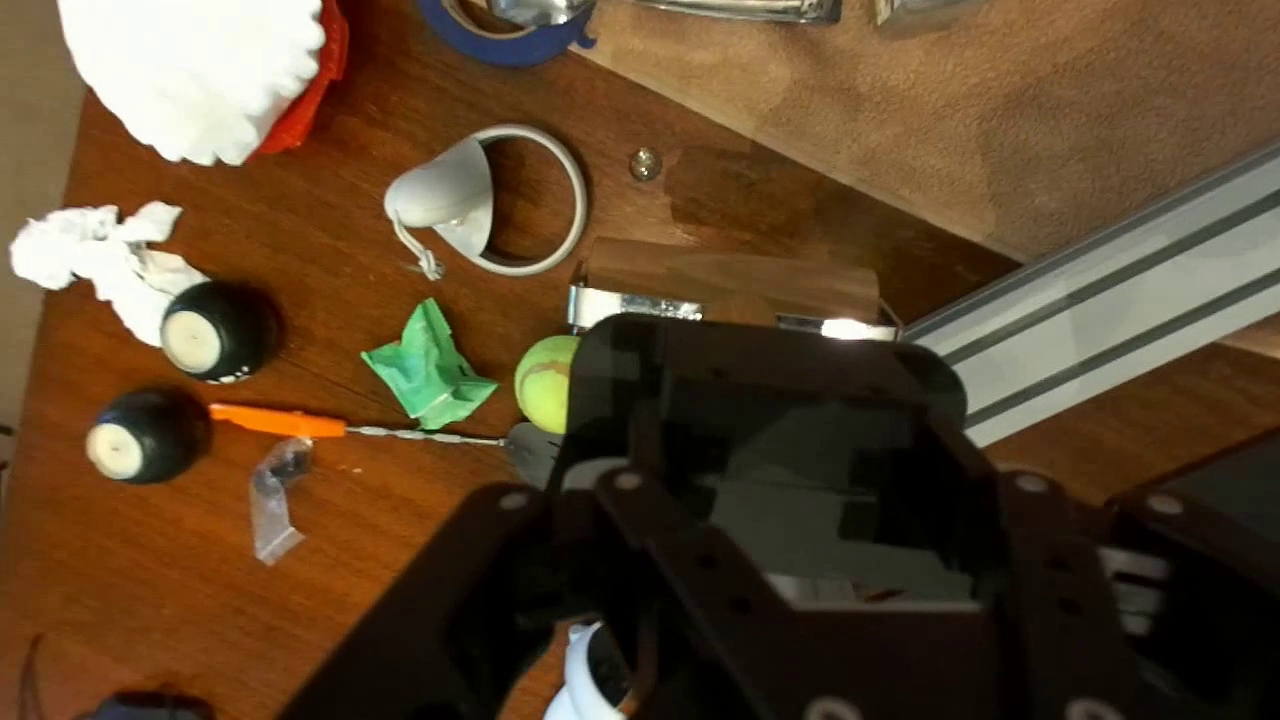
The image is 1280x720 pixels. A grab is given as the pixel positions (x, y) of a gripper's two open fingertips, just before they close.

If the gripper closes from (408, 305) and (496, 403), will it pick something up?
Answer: Yes

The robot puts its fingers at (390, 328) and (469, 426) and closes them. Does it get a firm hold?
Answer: Yes

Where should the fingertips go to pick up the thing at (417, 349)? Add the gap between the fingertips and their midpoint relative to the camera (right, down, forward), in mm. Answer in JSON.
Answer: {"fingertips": [[395, 403], [475, 336]], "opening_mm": 78, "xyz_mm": [-143, 6, 497]}

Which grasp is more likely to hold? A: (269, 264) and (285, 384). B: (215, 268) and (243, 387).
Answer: B

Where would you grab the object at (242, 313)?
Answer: [[200, 266], [256, 389]]

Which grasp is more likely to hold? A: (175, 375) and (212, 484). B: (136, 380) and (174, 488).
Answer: B

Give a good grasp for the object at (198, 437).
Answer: [[118, 379], [185, 488]]

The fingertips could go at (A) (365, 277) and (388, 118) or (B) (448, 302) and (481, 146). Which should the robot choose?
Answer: B

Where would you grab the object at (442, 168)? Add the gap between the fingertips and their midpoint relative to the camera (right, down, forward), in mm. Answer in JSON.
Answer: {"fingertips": [[396, 245], [495, 188]], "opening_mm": 64, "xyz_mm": [-107, -77, 391]}

